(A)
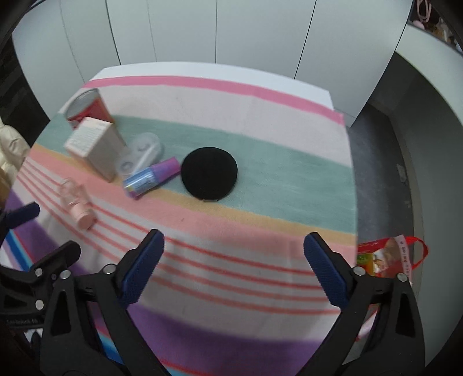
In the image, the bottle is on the left.
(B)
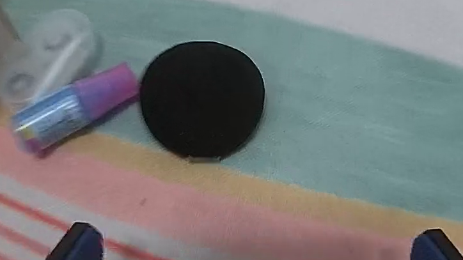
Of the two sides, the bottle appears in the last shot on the left.
